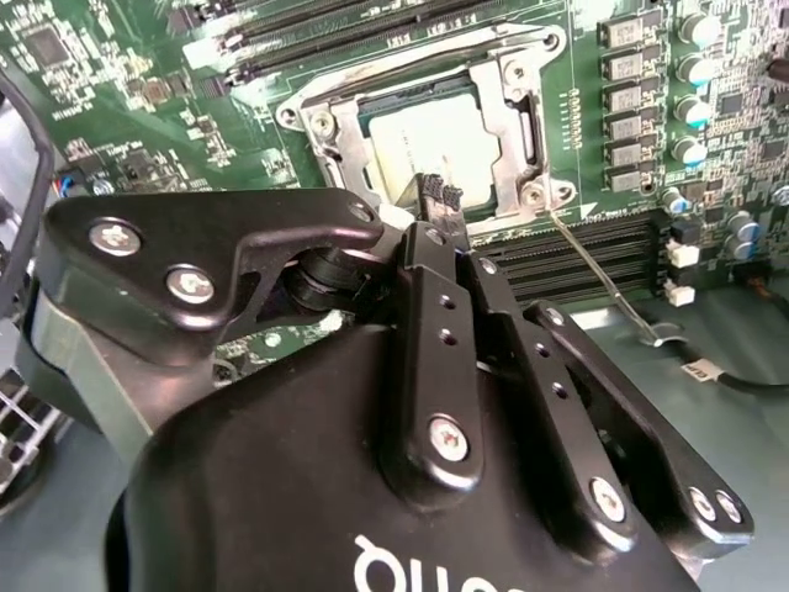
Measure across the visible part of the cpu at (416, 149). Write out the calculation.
Real span ≈ 4.7 cm
Opposite edges: (370, 149), (497, 149)
Apparent span = 497 − 370 = 127 px
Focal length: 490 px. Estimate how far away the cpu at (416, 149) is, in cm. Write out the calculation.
Distance from the camera = focal length × real span ÷ apparent span = 490 × 4.7 ÷ 127 = 18.1 cm
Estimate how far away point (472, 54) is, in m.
0.17
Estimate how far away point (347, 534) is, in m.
0.06
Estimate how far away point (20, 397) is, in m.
0.23
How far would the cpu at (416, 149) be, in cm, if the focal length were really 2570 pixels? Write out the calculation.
Distance from the camera = focal length × real span ÷ apparent span = 2570 × 4.7 ÷ 127 = 95.1 cm
